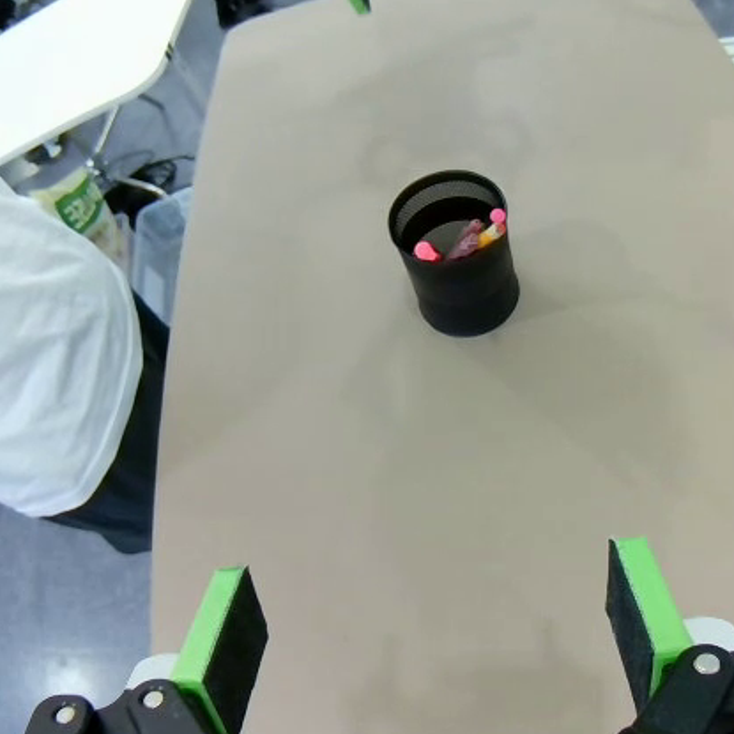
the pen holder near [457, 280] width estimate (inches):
2.7
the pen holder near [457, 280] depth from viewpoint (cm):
42.7
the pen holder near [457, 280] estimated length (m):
0.127
